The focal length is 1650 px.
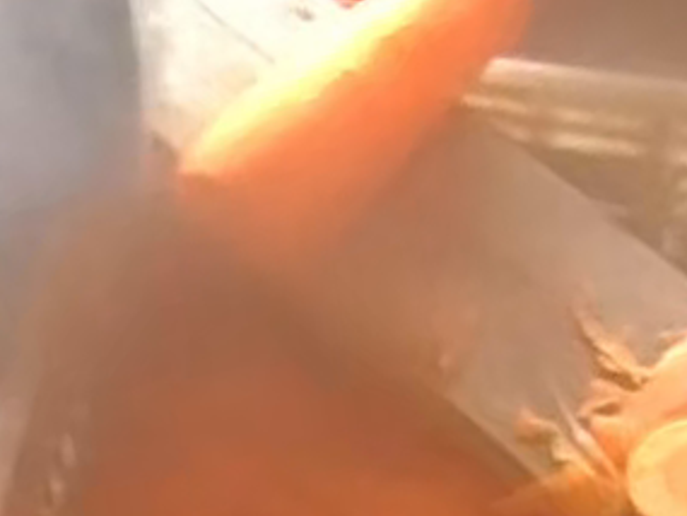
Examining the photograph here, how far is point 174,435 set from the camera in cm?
77.4

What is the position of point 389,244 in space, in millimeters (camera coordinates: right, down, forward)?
(16, -5, 591)

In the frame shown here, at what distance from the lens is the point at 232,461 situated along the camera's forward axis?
75.0 centimetres

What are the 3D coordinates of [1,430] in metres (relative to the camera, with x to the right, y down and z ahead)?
(-0.121, 0.061, 0.580)

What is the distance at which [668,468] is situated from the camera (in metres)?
0.532

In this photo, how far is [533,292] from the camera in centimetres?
59.2

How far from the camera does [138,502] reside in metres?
0.720

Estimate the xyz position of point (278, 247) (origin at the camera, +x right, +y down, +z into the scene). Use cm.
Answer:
(-2.3, -0.4, 57.9)

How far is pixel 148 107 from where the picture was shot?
645 millimetres

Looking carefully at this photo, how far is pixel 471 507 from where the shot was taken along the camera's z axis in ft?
2.270

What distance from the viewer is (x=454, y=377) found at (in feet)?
1.883

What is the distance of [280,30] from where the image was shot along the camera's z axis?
0.669m
